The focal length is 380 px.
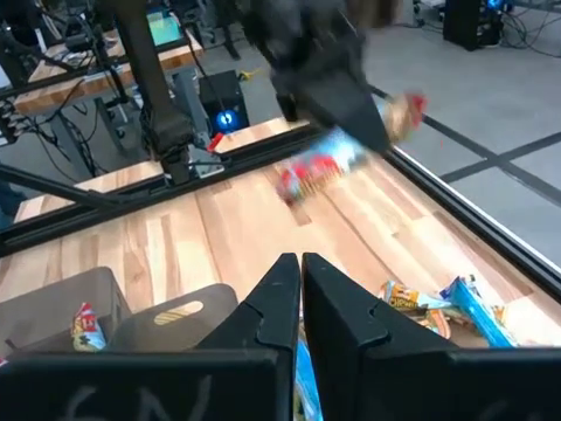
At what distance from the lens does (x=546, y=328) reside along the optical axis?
1.357 ft

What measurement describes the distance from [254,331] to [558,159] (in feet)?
7.784

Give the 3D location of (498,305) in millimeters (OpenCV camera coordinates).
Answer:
(250, 109, 441)

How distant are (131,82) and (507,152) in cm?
191.7

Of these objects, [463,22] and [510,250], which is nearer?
[510,250]

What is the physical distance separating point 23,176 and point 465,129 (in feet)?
7.638

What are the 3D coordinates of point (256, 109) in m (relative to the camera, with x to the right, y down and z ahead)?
(-0.195, -0.812, 3.053)

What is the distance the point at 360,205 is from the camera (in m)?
0.623

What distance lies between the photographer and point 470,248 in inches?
20.30

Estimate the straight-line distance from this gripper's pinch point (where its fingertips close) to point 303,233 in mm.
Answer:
486

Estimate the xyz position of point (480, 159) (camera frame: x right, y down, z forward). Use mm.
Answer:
(1068, -272, 2052)

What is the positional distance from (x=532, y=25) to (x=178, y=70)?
3126 mm

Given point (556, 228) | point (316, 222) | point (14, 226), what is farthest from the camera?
point (556, 228)

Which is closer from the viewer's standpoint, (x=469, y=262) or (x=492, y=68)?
(x=469, y=262)

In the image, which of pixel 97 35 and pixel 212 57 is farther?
pixel 212 57

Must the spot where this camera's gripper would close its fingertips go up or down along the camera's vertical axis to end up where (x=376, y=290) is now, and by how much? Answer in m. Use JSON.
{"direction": "down", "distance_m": 0.084}

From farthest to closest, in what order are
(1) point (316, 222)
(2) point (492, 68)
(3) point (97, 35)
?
(2) point (492, 68)
(3) point (97, 35)
(1) point (316, 222)

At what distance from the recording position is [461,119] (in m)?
2.403

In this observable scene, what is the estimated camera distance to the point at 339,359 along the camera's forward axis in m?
0.073

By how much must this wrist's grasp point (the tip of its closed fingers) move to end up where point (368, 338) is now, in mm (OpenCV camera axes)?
(7, 3, -47)

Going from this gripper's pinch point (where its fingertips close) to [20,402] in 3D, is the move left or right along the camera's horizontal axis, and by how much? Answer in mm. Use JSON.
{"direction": "left", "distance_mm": 31}

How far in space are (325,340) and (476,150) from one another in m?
2.336

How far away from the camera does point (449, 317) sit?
42.3 cm

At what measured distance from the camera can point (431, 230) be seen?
0.552 m

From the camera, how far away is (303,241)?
1.905 feet

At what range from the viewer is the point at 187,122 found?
2.245 feet

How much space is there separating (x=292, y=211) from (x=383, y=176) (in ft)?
0.571
